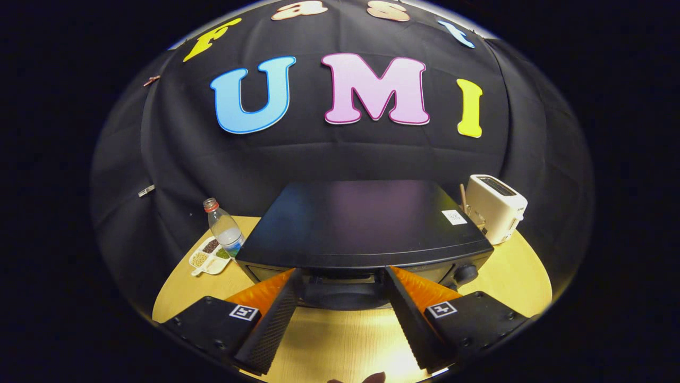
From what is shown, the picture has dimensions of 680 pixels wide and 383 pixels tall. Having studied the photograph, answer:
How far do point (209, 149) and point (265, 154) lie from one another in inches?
10.66

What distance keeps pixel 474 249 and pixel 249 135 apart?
0.675 m

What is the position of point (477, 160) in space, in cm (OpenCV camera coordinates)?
(57.7, -16.5, 56.1)

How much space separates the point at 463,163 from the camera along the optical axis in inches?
22.32

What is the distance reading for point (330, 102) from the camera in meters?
0.467

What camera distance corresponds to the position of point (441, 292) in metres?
0.081

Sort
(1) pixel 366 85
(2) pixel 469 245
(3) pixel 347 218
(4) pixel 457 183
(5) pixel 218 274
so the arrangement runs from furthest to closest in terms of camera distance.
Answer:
(4) pixel 457 183, (1) pixel 366 85, (5) pixel 218 274, (3) pixel 347 218, (2) pixel 469 245

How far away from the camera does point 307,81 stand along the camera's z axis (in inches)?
16.59

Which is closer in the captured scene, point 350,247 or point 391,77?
point 350,247

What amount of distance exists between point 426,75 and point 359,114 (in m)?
0.310

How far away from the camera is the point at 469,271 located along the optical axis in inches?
5.63

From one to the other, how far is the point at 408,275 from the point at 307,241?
11.4 centimetres

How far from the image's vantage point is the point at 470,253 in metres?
0.139

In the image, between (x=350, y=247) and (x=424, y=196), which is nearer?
(x=350, y=247)

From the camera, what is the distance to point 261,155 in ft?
1.782

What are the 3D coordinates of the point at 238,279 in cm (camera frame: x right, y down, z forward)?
(-26.0, 23.9, 30.5)

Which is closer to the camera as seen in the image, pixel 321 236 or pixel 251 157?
pixel 321 236

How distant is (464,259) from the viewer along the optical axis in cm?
14.0

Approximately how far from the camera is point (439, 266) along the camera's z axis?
0.145 meters

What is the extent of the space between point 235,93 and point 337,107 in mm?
383

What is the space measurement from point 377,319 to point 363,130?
0.581m

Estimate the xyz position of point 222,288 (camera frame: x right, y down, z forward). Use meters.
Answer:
(-0.299, 0.266, 0.267)

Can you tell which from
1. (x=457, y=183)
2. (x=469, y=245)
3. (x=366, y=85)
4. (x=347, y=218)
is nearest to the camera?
(x=469, y=245)
